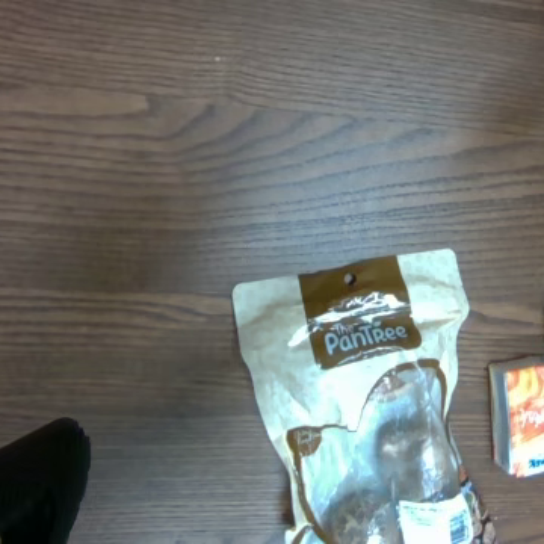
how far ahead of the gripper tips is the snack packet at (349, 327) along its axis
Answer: ~19.3 centimeters
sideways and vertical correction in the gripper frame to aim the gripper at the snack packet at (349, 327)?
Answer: 0.7 centimeters to the right and 9.5 centimeters down
